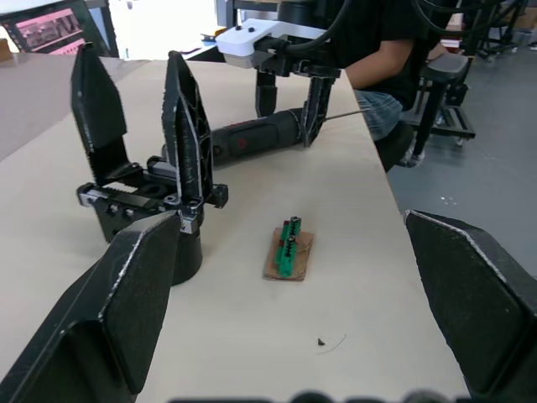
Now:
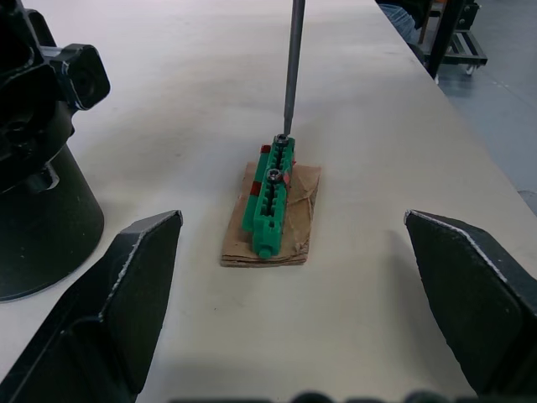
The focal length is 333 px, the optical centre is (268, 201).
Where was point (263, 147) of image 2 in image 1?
[284, 221]
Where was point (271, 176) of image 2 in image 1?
[289, 238]
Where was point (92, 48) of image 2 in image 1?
[225, 185]
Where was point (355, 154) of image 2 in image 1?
[333, 227]
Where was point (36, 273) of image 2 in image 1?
[181, 276]
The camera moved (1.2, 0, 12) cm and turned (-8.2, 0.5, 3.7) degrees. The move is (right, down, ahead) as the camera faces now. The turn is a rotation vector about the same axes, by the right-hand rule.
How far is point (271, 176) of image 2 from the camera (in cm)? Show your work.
Match in image 1: (289, 238)
Lens distortion: small
Corrected for the turn = (289, 238) rotated by (8.2, -0.5, -3.7) degrees = (287, 189)
Parallax in x = 287 − 271 = 16 px
Pixels from centre = 287 − 268 = 19 px
Depth = (focal length × move right − pixels from centre × move ahead) / parallax = (333 × 1.2 − 19 × 12) / 16 = (399.6 − 228) / 16 = 171.6 / 16 = 10.7 cm
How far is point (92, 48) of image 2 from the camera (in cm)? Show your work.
Match in image 1: (225, 185)
Lens distortion: small
Corrected for the turn = (225, 185) rotated by (8.2, -0.5, -3.7) degrees = (219, 140)
Parallax in x = 219 − 92 = 127 px
Pixels from centre = 219 − 268 = -49 px
Depth = (focal length × move right − pixels from centre × move ahead) / parallax = (333 × 1.2 − (-49) × 12) / 127 = (399.6 − (-588)) / 127 = 987.6 / 127 = 7.8 cm
